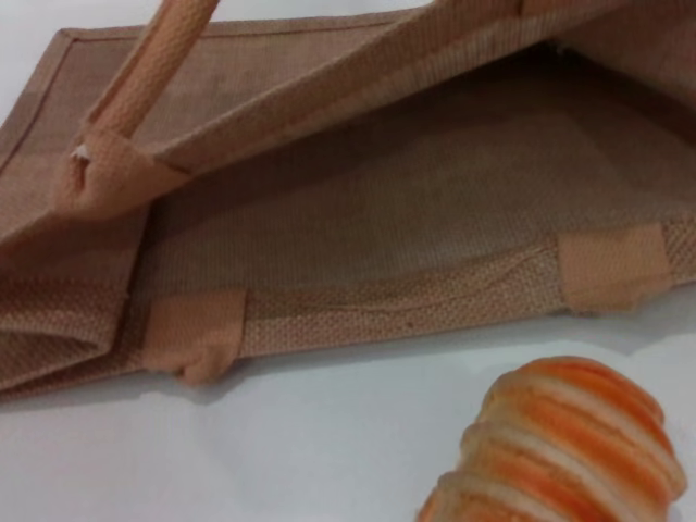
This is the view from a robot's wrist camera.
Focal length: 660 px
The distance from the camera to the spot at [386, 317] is 26.6 centimetres.
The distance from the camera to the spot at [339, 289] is 27.6 centimetres.
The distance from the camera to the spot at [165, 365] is 25.9 centimetres.
